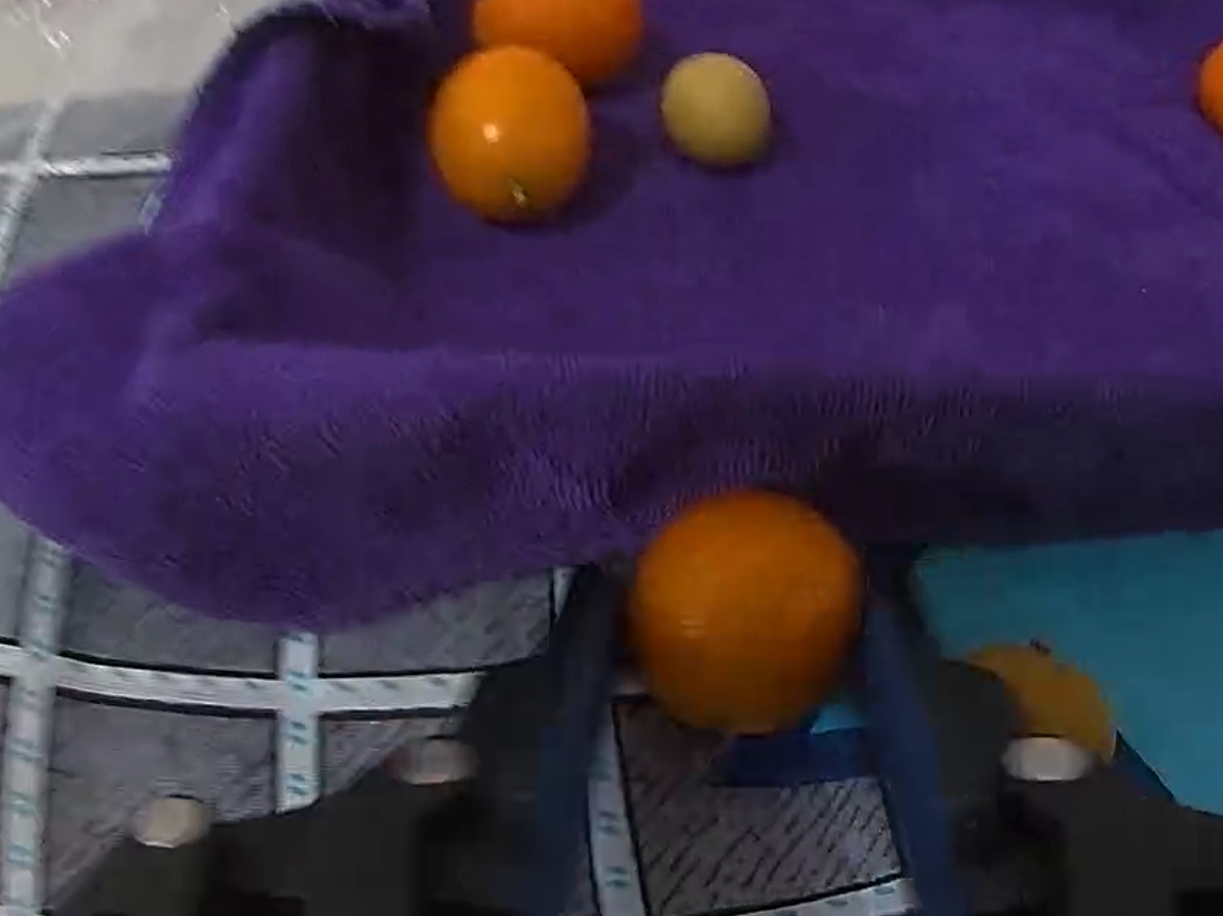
Prompt: How far off is the purple towel from whoever took this picture in cm?
Response: 17.5 centimeters

Prompt: How much is the distance from the orange fruit at x=742, y=608 to the purple towel at x=825, y=286 in cm?
Response: 8.4 centimeters

Prompt: Does the orange fruit measure wider than 5.8 centimeters across?
Response: no

Prompt: How much distance separates the camera from the orange fruit in cm?
Response: 10.6 centimeters

